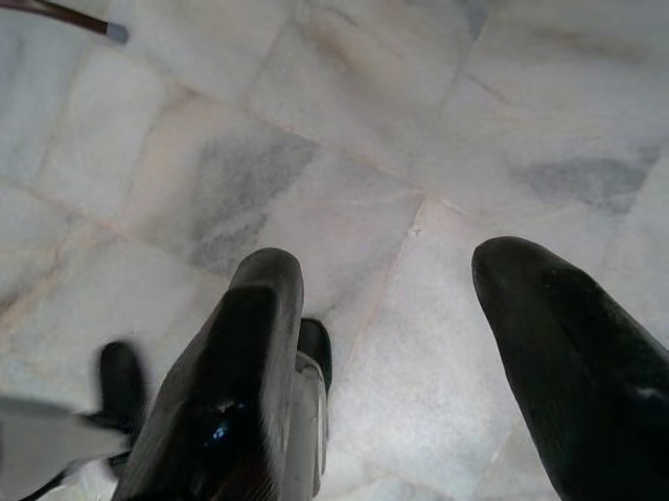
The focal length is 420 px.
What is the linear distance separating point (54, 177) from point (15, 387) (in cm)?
32.7

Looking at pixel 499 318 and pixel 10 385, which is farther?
pixel 10 385

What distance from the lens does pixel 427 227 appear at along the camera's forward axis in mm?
625

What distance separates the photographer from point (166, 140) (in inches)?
25.63

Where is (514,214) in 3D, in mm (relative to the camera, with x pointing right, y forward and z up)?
(269, 623, 46)

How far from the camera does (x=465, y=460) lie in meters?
0.60

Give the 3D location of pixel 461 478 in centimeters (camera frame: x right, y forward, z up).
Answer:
(18.2, 59.7, -33.6)

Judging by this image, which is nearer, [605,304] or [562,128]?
[605,304]

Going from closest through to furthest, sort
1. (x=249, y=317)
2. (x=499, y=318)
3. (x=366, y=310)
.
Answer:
(x=249, y=317)
(x=499, y=318)
(x=366, y=310)

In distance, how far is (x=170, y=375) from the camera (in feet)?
0.21

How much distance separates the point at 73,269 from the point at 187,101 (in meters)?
0.32

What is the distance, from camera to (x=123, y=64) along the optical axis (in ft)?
2.17

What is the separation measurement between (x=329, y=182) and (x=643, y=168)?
47.0cm

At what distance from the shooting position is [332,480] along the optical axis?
1.977 ft

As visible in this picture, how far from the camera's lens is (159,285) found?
2.082ft

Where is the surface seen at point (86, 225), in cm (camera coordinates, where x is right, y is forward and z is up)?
(-38.6, 64.7, 3.0)

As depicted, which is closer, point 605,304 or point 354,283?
point 605,304

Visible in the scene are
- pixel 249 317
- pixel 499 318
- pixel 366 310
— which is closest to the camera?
pixel 249 317

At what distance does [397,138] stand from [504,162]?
16.4 cm

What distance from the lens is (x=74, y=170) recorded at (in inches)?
25.78

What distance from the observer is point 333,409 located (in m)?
0.61

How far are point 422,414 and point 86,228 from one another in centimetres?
58.3

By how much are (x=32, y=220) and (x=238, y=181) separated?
0.33 m
